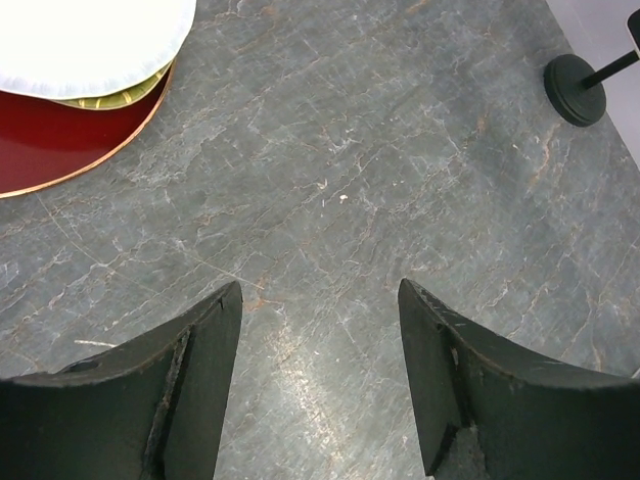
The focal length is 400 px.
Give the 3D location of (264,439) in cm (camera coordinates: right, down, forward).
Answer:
(-4.5, 16.0, 31.9)

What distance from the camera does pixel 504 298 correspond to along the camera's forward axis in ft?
1.46

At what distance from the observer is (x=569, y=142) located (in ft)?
1.83

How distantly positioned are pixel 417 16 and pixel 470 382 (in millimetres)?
535

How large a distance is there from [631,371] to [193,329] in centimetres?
59.6

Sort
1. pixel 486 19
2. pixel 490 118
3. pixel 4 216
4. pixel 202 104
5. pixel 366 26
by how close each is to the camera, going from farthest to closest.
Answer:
pixel 486 19
pixel 490 118
pixel 366 26
pixel 202 104
pixel 4 216

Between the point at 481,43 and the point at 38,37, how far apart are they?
0.51 metres

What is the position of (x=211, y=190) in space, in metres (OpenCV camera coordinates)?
(-0.095, -0.043, 0.352)

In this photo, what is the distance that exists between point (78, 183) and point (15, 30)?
0.370 feet

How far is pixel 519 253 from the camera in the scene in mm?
471

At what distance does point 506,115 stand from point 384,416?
0.41m

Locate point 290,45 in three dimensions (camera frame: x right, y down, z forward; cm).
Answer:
(-3.1, -20.5, 42.0)

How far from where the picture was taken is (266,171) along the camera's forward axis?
0.38 metres

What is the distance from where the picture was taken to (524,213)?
1.607 ft

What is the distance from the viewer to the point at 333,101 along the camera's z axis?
0.42m

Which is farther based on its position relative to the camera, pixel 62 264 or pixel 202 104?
pixel 202 104

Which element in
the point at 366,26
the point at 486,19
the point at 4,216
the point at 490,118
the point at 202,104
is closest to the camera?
the point at 4,216

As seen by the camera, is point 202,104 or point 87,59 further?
point 202,104

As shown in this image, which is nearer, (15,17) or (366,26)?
(15,17)

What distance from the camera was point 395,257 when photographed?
1.329 ft

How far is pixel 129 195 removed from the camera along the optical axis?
32.6 cm

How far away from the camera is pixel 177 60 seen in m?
0.37

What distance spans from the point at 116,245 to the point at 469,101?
0.43 metres
